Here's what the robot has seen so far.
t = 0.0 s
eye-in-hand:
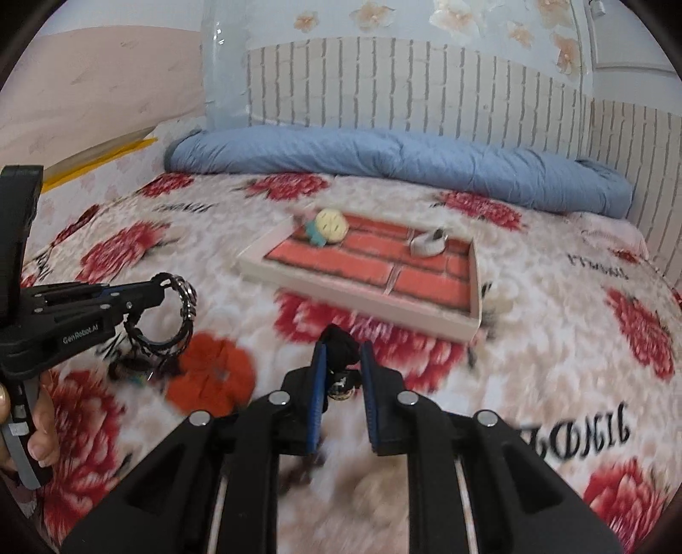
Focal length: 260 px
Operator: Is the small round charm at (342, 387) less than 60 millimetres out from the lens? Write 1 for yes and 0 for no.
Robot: 0
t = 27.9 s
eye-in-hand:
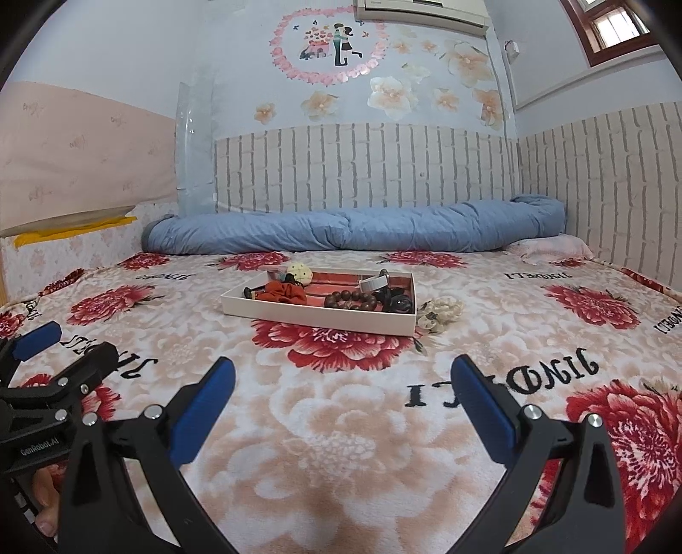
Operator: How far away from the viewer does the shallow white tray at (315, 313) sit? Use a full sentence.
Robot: As far as I can tell, the shallow white tray at (315, 313) is 389 millimetres from the camera.
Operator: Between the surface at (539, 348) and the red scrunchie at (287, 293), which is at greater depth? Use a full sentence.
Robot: As for the surface at (539, 348) and the red scrunchie at (287, 293), the farther away is the red scrunchie at (287, 293).
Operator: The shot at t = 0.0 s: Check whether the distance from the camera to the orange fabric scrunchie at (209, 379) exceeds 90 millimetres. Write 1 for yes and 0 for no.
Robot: 1
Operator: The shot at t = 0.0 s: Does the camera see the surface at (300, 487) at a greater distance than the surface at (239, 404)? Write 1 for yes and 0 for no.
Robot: 0
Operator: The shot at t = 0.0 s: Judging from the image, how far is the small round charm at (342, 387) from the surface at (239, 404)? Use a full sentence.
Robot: The segment joining the small round charm at (342, 387) and the surface at (239, 404) has a length of 147 millimetres.
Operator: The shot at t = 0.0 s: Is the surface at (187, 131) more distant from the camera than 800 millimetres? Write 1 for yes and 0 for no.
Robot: 1
